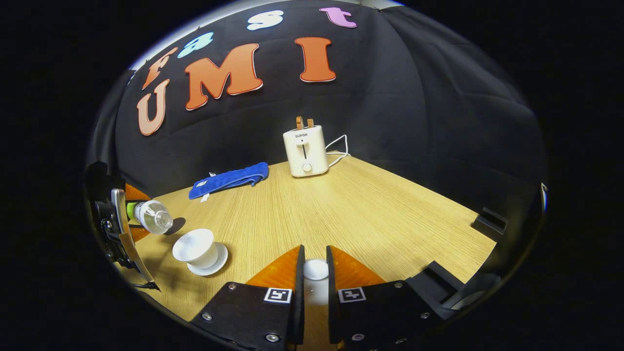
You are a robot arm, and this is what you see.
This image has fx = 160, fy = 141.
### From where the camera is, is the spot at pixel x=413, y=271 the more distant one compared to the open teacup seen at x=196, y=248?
nope

